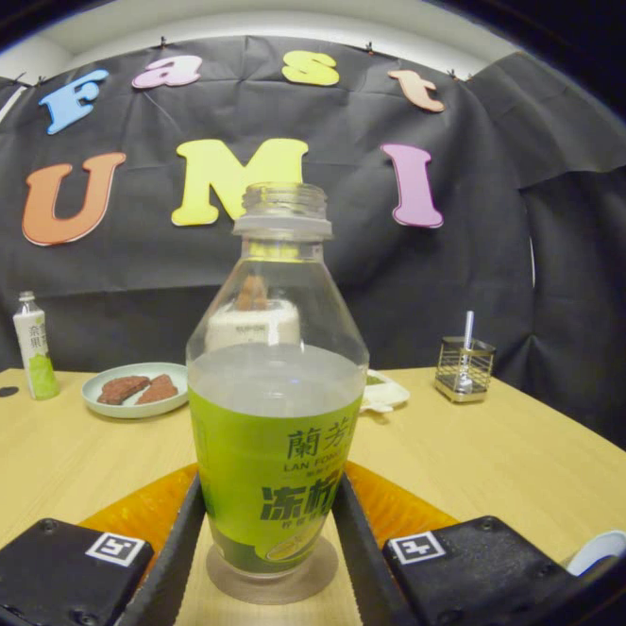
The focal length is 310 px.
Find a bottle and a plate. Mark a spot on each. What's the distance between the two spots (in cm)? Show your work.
Bottle: at (278, 355), depth ≈ 8.1 cm
Plate: at (152, 369), depth ≈ 53.8 cm
Offset across the image ≈ 23.1 cm
Depth offset = 53.8 - 8.1 = 45.7 cm
Distance = √(offset across the image² + depth offset²) = √(23.1² + 45.7²) = 51.2 cm
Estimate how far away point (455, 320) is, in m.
0.73
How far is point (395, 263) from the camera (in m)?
0.69
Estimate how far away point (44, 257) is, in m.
0.56
